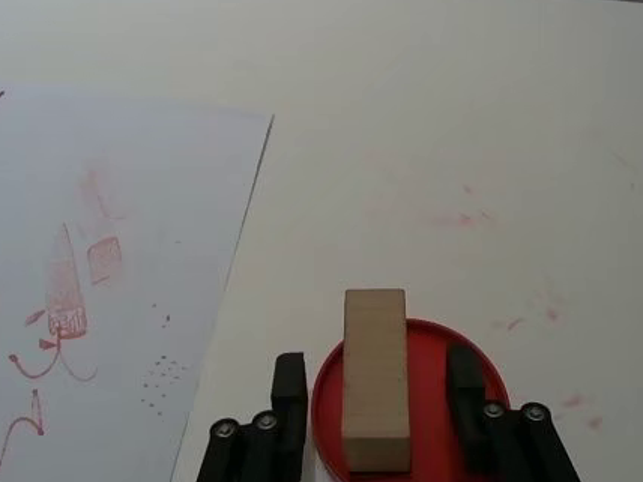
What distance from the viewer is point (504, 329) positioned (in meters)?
0.23

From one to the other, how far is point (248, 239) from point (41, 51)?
0.500ft

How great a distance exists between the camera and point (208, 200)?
255mm

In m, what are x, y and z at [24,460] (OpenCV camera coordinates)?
(-0.099, 0.073, 0.207)

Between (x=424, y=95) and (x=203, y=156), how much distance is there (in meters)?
0.11

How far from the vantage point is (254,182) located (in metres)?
0.26

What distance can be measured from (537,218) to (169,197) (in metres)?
0.16

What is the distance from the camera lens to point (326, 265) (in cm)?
23.9

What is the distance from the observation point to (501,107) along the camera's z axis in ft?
0.91

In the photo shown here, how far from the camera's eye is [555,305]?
0.23 m

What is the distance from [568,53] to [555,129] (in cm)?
5.3

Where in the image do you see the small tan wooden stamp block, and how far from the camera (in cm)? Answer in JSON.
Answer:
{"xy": [376, 377], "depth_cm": 15.7}

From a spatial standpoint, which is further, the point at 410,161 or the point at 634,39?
the point at 634,39

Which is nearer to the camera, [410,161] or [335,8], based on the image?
[410,161]

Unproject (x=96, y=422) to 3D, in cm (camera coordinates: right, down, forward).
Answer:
(-7.7, 6.3, 21.2)

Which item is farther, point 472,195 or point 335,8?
point 335,8

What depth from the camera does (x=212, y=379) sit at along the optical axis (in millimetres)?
218

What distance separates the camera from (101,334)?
0.23 m
